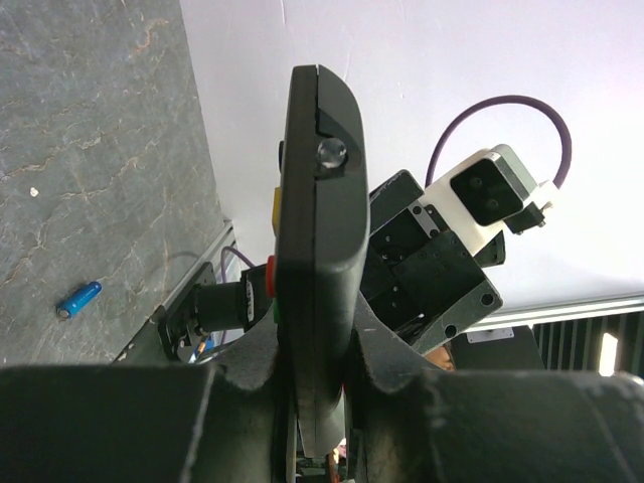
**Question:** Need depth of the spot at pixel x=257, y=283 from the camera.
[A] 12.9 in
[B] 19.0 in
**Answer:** B

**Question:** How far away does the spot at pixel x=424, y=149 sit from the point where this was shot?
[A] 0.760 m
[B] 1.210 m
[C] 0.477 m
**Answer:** A

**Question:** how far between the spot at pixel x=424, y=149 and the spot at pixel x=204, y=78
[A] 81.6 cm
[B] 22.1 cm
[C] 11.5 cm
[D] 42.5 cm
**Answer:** D

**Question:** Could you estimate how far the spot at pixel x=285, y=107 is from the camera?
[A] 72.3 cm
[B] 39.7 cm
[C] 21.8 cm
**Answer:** A

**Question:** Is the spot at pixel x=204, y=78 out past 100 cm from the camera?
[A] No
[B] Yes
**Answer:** A

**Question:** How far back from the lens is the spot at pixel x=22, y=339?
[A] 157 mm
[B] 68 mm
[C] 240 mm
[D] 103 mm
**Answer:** C

